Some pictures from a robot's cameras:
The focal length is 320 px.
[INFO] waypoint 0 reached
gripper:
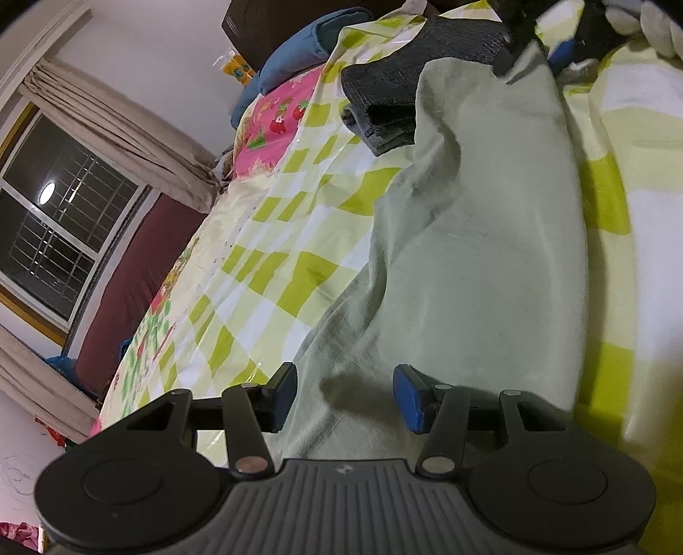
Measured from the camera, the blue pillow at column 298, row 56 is sixty-two centimetres away.
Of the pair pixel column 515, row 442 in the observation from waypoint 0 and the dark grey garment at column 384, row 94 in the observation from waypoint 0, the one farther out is the dark grey garment at column 384, row 94 in the observation from waypoint 0.
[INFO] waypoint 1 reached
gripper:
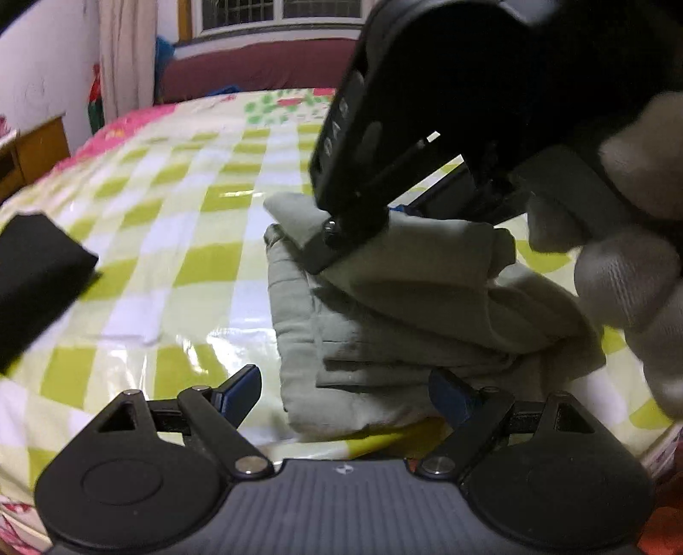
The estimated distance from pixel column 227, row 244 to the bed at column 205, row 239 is three centimetres.
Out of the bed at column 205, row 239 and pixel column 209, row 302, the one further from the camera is the bed at column 205, row 239.
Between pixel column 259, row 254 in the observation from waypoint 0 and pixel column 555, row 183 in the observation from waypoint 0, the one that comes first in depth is pixel column 555, row 183 in the observation from waypoint 0.
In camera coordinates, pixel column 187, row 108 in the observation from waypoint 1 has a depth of ninety-five centimetres.
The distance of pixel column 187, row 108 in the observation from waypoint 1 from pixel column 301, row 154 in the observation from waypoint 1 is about eighty-five centimetres.
